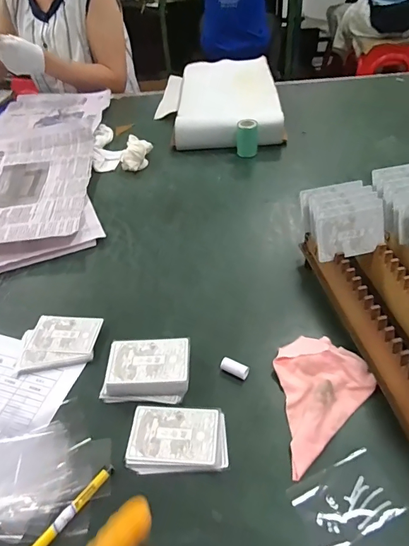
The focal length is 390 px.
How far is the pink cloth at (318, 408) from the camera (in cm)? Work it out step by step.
Endpoints: (300, 336), (300, 479)
True span ≈ 14.9 cm
Apparent span = 479 − 336 = 143 px
Distance from the camera = focal length × true span / apparent span = 390 × 14.9 / 143 = 40.6 cm
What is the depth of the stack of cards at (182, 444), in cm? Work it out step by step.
Endpoints: (128, 440), (227, 440)
True span ≈ 9.7 cm
Apparent span = 227 − 128 = 99 px
Distance from the camera = focal length × true span / apparent span = 390 × 9.7 / 99 = 38.2 cm
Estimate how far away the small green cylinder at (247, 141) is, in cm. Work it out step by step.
Endpoints: (247, 119), (247, 158)
True span ≈ 7.9 cm
Apparent span = 158 − 119 = 39 px
Distance from the camera = focal length × true span / apparent span = 390 × 7.9 / 39 = 79.0 cm
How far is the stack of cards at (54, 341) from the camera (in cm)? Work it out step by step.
Endpoints: (16, 372), (103, 319)
True span ≈ 12.5 cm
Apparent span = √((103 − 16)² + (372 − 319)²) = 102 px
Distance from the camera = focal length × true span / apparent span = 390 × 12.5 / 102 = 47.8 cm
